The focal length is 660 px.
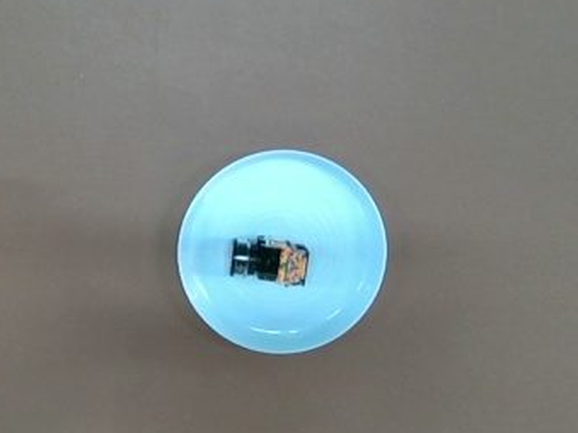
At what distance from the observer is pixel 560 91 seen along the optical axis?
61.1 cm

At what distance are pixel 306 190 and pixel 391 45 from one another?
14.5 cm

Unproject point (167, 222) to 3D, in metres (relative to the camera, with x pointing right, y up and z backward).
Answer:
(-0.111, -0.005, -0.593)

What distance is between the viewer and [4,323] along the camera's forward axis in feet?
1.94

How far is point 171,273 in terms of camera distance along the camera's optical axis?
0.60 meters

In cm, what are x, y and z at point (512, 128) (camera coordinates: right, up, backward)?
(19.4, 7.7, -61.2)

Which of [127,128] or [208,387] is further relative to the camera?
[208,387]

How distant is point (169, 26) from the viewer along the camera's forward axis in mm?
565

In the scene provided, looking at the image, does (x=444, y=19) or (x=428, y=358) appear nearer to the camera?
(x=444, y=19)

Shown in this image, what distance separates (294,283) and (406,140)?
161 mm

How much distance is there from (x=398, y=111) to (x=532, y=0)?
14.5 centimetres

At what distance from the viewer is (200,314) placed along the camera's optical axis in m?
0.59

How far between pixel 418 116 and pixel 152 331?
310 mm

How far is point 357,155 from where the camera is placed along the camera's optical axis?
60.1 cm

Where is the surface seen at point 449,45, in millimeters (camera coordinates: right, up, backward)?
(136, 148, -594)

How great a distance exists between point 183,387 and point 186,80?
0.937 feet

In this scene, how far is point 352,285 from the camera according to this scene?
0.61m

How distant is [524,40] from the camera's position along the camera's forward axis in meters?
0.60

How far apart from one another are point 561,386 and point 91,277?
1.490 feet

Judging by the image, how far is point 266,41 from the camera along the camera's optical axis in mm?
577

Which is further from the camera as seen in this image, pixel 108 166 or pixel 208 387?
pixel 208 387
